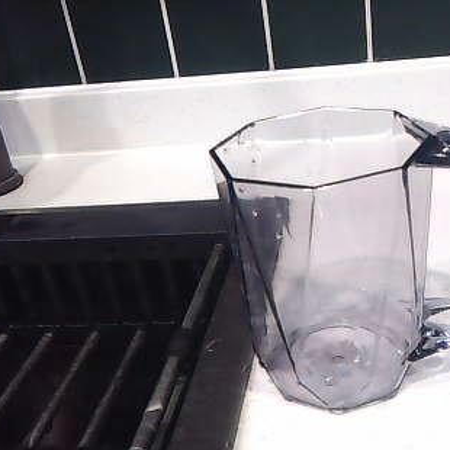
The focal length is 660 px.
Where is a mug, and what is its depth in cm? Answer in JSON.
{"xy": [352, 260], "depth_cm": 23.1}
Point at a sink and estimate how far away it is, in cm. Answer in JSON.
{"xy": [12, 376], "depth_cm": 40.8}
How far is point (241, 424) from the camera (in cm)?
25.9
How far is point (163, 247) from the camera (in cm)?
40.5
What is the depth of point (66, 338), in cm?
43.5
